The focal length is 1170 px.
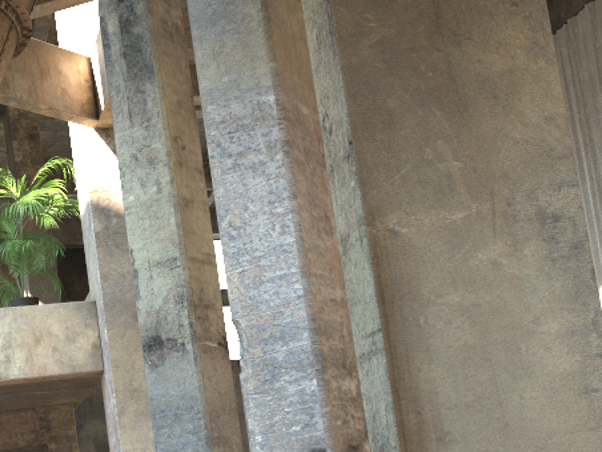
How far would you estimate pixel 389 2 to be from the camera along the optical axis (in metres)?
5.34

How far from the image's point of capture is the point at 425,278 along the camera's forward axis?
5.03 m

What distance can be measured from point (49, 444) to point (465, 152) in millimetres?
14155

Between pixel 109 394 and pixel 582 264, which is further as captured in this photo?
pixel 109 394

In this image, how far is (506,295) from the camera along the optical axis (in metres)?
5.11

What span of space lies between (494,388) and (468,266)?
1.80 ft

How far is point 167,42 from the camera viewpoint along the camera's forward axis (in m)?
6.26

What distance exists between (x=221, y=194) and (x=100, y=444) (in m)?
24.4

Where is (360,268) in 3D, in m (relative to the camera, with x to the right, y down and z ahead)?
(0.26, 0.19, 5.08)

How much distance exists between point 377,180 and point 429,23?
2.66 feet

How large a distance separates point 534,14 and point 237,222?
2.13 m

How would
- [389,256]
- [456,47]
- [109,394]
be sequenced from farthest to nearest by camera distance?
[109,394], [456,47], [389,256]

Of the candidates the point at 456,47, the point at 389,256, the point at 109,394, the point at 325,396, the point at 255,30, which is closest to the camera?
the point at 325,396

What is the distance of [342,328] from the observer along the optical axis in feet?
13.8

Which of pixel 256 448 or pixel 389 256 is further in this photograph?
pixel 389 256

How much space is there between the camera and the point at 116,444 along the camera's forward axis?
11.4 m

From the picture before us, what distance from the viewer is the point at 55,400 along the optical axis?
1781 centimetres

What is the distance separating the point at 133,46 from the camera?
6201 mm

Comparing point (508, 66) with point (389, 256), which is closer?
point (389, 256)

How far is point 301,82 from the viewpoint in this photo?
4399mm

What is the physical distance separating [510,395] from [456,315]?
0.42 meters

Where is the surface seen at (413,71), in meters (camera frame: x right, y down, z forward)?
(0.50, -0.68, 5.28)

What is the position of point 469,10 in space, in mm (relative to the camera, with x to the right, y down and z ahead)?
(776, -983, 5452)
